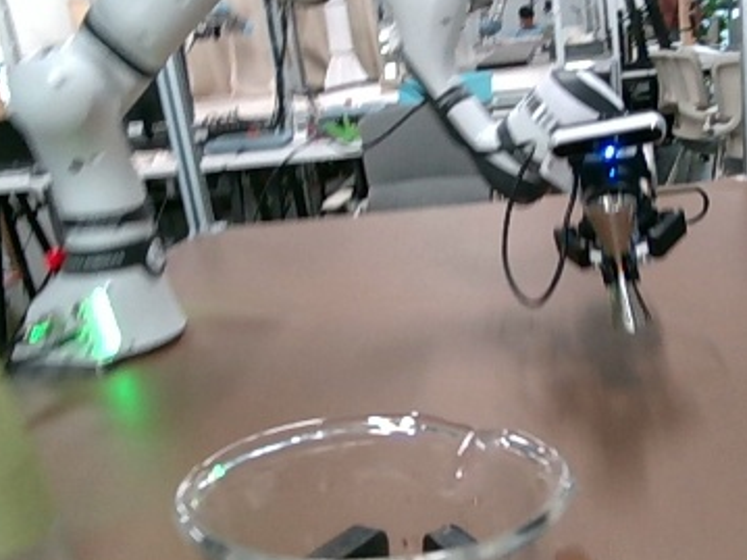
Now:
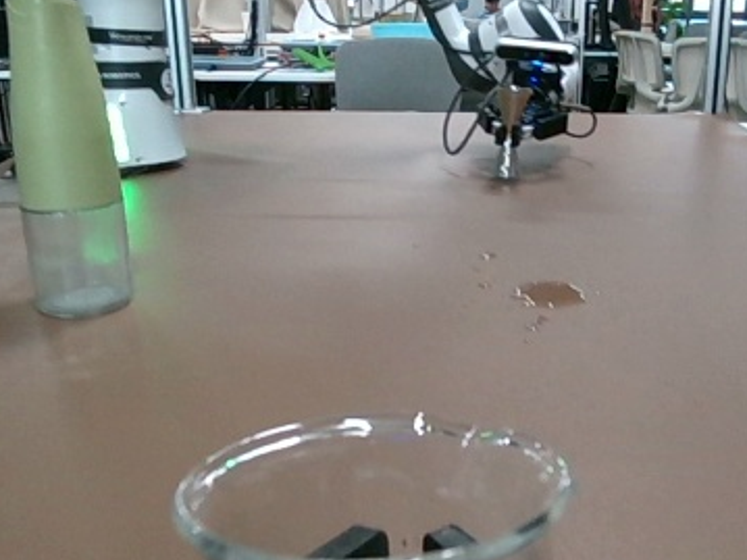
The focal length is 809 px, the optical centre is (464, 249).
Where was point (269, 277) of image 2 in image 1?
out of view
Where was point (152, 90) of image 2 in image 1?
[141, 266]
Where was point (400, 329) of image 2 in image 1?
out of view
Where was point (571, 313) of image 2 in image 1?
out of view
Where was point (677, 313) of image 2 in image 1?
out of view
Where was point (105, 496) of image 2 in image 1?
out of view
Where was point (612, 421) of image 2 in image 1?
out of view
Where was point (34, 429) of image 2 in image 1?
out of view
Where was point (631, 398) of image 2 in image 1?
out of view
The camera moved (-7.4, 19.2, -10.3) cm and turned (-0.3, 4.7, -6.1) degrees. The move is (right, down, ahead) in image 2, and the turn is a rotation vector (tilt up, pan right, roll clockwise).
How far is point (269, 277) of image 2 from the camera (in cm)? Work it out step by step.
In image 1: out of view, so can't triangulate
Estimated depth ≈ 71.0 cm
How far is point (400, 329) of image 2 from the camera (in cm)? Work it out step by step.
In image 1: out of view, so can't triangulate
Estimated depth ≈ 59.7 cm
